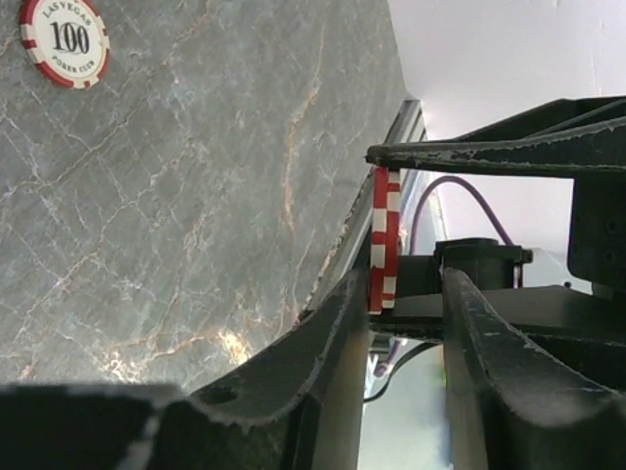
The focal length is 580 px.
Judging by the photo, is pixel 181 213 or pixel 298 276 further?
pixel 298 276

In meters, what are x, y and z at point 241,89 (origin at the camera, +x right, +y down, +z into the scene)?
(-0.043, -0.091, 0.365)

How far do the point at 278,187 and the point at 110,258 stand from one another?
0.16m

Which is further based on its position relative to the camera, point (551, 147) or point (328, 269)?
point (328, 269)

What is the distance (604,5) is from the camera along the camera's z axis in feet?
1.91

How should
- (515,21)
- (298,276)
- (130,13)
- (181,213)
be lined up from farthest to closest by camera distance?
(515,21)
(298,276)
(181,213)
(130,13)

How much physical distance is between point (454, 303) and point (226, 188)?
256 mm

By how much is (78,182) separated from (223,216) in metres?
0.10

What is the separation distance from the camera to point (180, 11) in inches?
12.30

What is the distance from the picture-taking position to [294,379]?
8.0 cm

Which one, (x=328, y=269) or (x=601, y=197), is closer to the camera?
(x=601, y=197)

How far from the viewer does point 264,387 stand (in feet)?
0.26

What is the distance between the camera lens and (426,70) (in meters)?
0.70

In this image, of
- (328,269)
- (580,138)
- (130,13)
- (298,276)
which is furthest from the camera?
(328,269)

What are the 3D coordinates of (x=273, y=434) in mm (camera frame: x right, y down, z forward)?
(-3, 15, 44)

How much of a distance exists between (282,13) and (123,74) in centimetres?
17.2

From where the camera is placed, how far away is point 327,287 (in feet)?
1.58

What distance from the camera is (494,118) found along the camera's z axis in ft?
2.35

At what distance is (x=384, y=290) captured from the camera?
14.3cm

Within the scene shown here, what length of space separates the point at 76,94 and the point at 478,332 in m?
0.21

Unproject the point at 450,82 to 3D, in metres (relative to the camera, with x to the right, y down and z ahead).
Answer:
(0.175, -0.194, 0.705)

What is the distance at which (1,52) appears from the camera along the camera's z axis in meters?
0.22

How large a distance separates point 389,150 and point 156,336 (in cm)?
19.1
